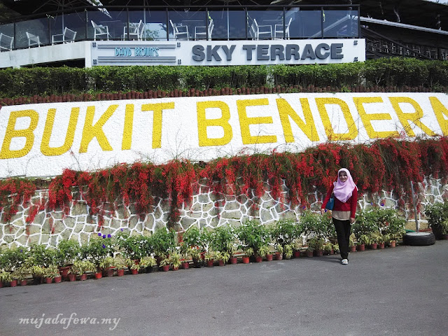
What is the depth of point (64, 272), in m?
7.793
